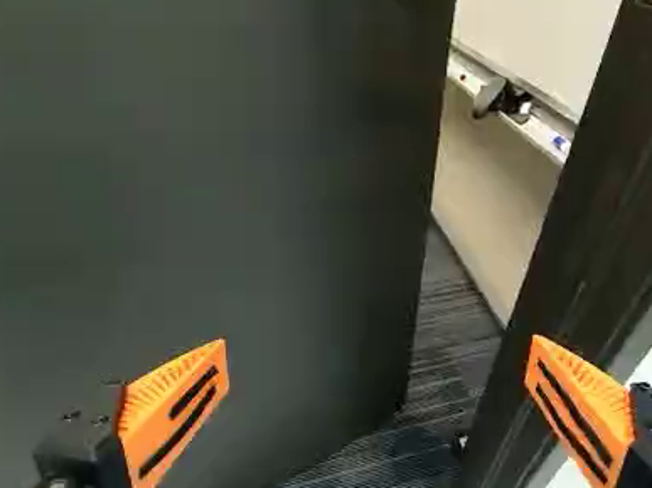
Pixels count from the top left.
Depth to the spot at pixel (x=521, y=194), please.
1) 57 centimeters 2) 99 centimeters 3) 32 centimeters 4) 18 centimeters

2) 99 centimeters

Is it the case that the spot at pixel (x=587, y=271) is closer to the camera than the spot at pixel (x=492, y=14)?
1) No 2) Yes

2) Yes

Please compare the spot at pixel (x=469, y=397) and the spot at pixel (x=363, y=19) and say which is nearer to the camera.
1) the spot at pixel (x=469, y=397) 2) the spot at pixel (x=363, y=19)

2) the spot at pixel (x=363, y=19)

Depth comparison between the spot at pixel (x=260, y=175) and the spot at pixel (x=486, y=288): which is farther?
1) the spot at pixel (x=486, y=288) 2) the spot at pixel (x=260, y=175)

1) the spot at pixel (x=486, y=288)

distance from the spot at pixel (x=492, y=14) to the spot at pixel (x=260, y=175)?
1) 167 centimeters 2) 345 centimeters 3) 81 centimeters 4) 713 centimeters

3) 81 centimeters

